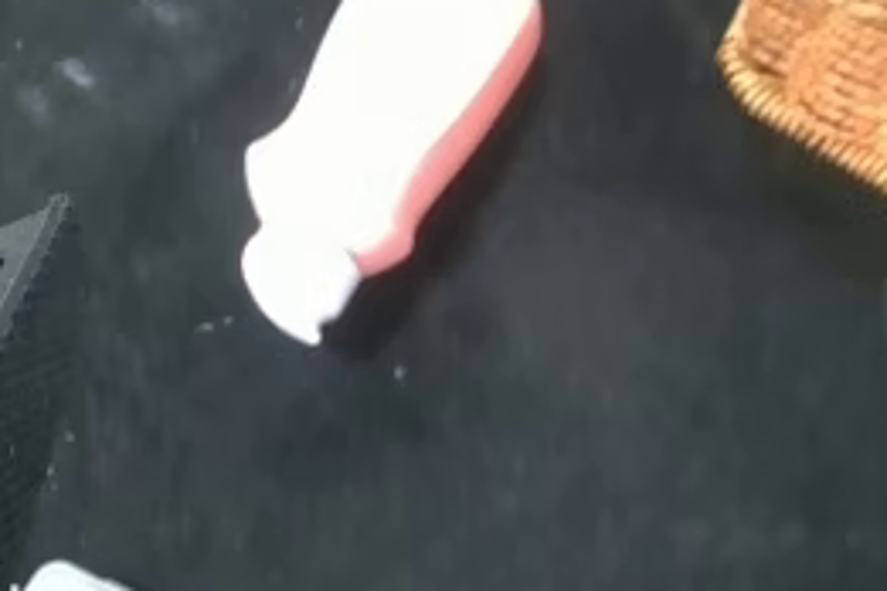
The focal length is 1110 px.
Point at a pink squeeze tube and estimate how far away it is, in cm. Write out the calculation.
Pixel: (429, 42)
Edges: (306, 89), (447, 178)
Size in the image = √((447 − 306)² + (178 − 89)²) = 167 px
Physical size ≈ 4.5 cm
Depth = focal length × physical size / size in the image = 1110 × 4.5 / 167 = 29.9 cm
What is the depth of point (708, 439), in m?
0.26
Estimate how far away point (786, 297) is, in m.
0.27
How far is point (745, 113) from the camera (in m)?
0.30
